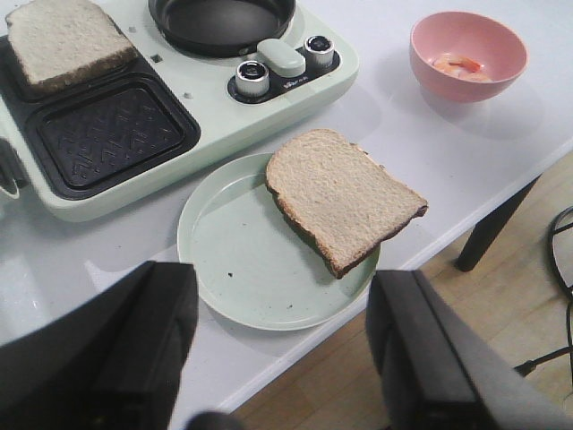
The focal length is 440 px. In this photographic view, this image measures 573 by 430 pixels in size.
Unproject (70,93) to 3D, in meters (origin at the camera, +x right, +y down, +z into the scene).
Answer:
(-0.215, -0.100, 0.438)

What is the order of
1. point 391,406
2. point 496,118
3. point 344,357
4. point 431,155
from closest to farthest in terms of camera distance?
point 391,406 < point 431,155 < point 496,118 < point 344,357

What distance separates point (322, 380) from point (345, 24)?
0.856 m

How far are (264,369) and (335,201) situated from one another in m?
0.159

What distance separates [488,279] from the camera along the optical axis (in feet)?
3.874

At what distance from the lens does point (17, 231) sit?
1.351ft

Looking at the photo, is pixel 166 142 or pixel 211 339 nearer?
pixel 211 339

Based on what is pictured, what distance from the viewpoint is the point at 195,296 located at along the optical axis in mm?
114

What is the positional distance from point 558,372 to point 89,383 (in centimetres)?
125.6

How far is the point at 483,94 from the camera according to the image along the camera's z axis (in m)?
0.491

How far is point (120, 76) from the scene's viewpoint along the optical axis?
0.455 metres

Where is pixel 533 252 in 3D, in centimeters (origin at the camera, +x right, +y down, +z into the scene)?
(68.5, 15.9, 123.4)

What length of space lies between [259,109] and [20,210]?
9.81 inches

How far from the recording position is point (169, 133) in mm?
419

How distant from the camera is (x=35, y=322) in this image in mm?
366

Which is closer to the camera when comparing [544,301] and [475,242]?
[475,242]

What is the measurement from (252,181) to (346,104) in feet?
0.536

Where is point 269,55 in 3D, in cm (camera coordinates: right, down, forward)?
(-1.8, -13.6, 43.1)

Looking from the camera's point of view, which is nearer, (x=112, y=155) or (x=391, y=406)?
(x=391, y=406)

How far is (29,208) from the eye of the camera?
0.426m

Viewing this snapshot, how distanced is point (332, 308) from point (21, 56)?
39.4 cm

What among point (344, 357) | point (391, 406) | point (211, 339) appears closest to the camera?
point (391, 406)

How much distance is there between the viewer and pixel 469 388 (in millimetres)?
74
